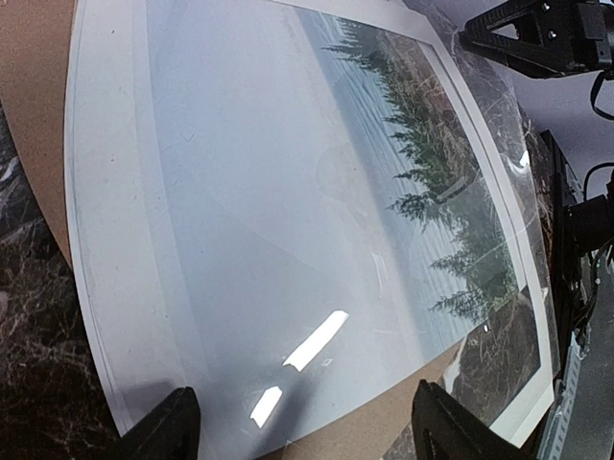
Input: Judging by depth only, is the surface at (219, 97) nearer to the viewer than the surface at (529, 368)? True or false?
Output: true
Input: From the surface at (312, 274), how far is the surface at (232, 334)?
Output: 1.6 in
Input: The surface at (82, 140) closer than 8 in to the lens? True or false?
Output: true
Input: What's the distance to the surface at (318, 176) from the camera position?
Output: 5.9 in
